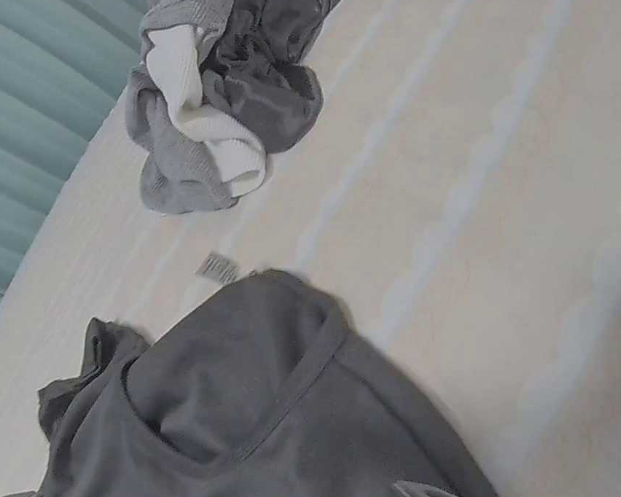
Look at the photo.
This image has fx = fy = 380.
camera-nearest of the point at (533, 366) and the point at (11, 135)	point at (533, 366)
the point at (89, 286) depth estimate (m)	0.451
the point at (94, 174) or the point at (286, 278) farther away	point at (94, 174)
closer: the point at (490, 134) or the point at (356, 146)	point at (490, 134)
